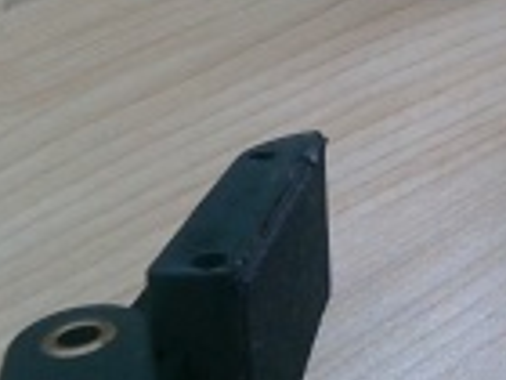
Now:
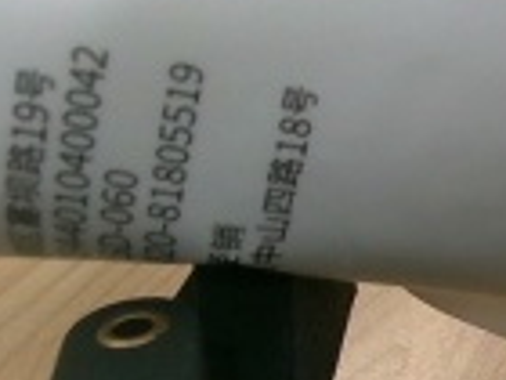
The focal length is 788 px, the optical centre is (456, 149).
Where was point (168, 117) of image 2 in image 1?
out of view
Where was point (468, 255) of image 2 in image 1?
out of view
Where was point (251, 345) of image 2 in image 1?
on the gripper
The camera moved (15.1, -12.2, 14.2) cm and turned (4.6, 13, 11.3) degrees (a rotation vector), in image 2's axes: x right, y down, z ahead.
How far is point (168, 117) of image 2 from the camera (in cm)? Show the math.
In image 1: out of view, so can't triangulate
Estimated depth: about 5.0 cm
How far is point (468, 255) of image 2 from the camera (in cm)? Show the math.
In image 1: out of view, so can't triangulate
Estimated depth: about 6.0 cm
